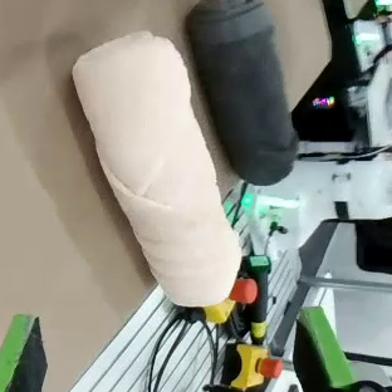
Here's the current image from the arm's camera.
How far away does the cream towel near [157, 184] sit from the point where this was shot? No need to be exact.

31 cm

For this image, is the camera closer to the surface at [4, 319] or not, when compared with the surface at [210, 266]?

yep

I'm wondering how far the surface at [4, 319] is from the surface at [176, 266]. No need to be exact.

14 cm

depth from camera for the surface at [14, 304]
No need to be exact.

27 cm

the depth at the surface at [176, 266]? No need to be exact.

35 cm

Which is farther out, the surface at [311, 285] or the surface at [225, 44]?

the surface at [311, 285]

